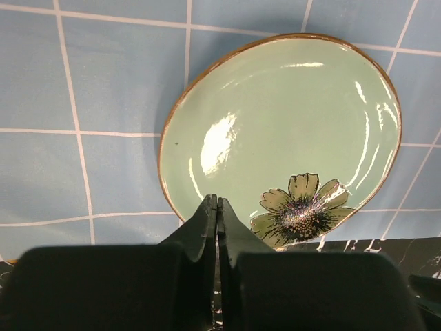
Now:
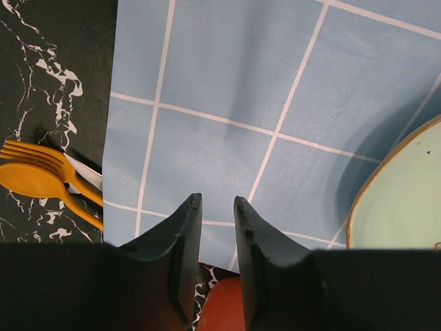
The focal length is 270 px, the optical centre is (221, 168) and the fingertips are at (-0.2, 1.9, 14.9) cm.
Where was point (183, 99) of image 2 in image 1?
out of view
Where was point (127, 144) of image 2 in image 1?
out of view
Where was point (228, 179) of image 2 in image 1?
[58, 179]
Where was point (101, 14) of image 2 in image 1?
out of view
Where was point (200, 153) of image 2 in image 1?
[20, 163]
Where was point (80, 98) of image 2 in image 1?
out of view
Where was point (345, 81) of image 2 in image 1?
[110, 74]
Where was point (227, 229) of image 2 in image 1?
[76, 224]
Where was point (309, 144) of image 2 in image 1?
[111, 134]
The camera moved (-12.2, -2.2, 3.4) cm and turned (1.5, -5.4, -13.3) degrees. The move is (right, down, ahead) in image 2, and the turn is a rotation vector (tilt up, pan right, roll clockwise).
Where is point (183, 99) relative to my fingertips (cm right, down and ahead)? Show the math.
Same point in image 1: out of view, so can't triangulate
Estimated depth ≈ 17.6 cm
Right of the camera = (x - centre x) · depth / focal length = (183 - 221) · 17.6 / 270 = -2.5 cm
Down from the camera = (y - centre y) · depth / focal length = (99 - 168) · 17.6 / 270 = -4.5 cm
Offset = (right, down, depth) - fingertips = (-2.5, -4.5, 17.6) - (-0.2, 1.9, 14.9) = (-2.3, -6.4, 2.7) cm
Between the fingers? no
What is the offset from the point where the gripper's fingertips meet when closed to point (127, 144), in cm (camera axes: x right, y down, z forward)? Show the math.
Same point in image 1: out of view, so can't triangulate
Estimated depth ≈ 19.4 cm
Right of the camera = (x - centre x) · depth / focal length = (127 - 221) · 19.4 / 270 = -6.8 cm
Down from the camera = (y - centre y) · depth / focal length = (144 - 168) · 19.4 / 270 = -1.7 cm
Offset = (right, down, depth) - fingertips = (-6.8, -1.7, 19.4) - (-0.2, 1.9, 14.9) = (-6.6, -3.6, 4.5) cm
Between the fingers? no
